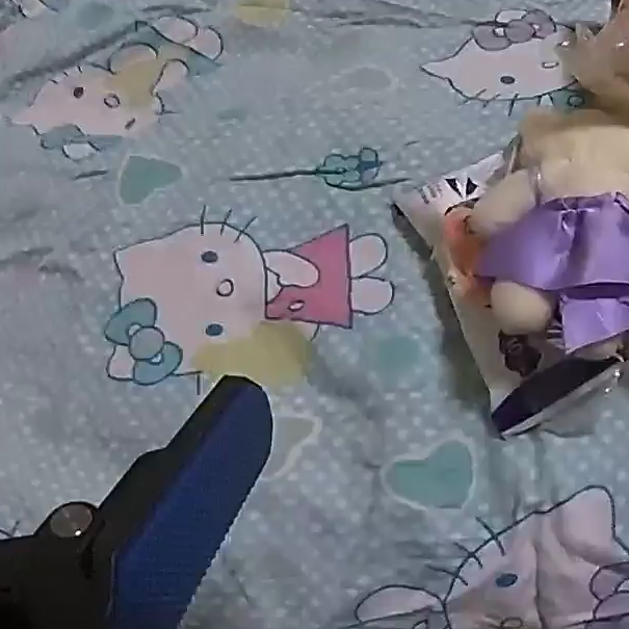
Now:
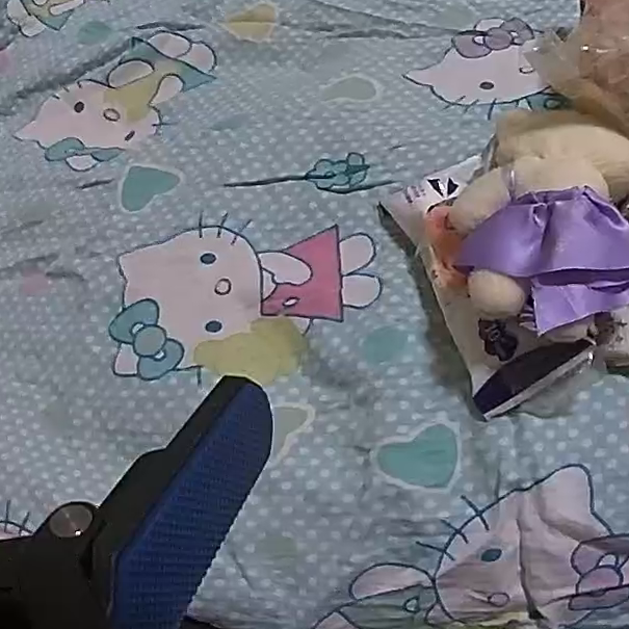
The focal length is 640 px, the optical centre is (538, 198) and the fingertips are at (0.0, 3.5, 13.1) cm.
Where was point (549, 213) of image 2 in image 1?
[579, 221]
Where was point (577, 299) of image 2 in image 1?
[607, 315]
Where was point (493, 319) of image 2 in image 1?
[515, 333]
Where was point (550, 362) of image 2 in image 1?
[574, 378]
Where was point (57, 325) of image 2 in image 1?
[50, 324]
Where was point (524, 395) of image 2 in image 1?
[545, 413]
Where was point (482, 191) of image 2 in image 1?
[506, 195]
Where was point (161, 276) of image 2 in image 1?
[160, 274]
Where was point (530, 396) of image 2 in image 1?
[552, 414]
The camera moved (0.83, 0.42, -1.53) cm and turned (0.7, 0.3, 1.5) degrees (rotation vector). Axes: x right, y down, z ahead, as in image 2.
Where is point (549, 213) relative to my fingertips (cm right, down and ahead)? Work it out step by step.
Match in image 1: (579, 221)
Lens distortion: small
Corrected for the turn = (579, 221) rotated by (-0.7, -0.3, -1.5) degrees = (576, 228)
Disparity in x = 576 - 549 = 27 px
Pixels from centre = 576 - 538 = 38 px
Depth = (focal length * move right - pixels from centre * move ahead) / disparity = (640 * 0.83 - 38 * (-1.53)) / 27 = (531.2 - (-58.14)) / 27 = 589.34 / 27 = 21.8 cm
Right of the camera = (x - centre x) * depth / focal length = (549 - 538) * 21.8 / 640 = 0.4 cm
Down from the camera = (y - centre y) * depth / focal length = (213 - 198) * 21.8 / 640 = 0.5 cm
From the fingertips = (right, down, depth) - fingertips = (0.4, 0.5, 21.8) - (0.0, 3.5, 13.1) = (0.4, -3.0, 8.7) cm
If I closed now, would that point be between the fingertips? no
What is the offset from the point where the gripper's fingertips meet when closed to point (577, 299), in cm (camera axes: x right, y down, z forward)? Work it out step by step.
Match in image 1: (607, 315)
Lens distortion: small
Corrected for the turn = (607, 315) rotated by (-0.7, -0.3, -1.5) degrees = (607, 321)
Disparity in x = 607 - 577 = 30 px
Pixels from centre = 607 - 538 = 69 px
Depth = (focal length * move right - pixels from centre * move ahead) / disparity = (640 * 0.83 - 69 * (-1.53)) / 30 = (531.2 - (-105.57)) / 30 = 636.77 / 30 = 21.2 cm
Right of the camera = (x - centre x) * depth / focal length = (577 - 538) * 21.2 / 640 = 1.3 cm
Down from the camera = (y - centre y) * depth / focal length = (299 - 198) * 21.2 / 640 = 3.3 cm
From the fingertips = (right, down, depth) - fingertips = (1.3, 3.3, 21.2) - (0.0, 3.5, 13.1) = (1.3, -0.2, 8.1) cm
If I closed now, would that point be between the fingertips? no
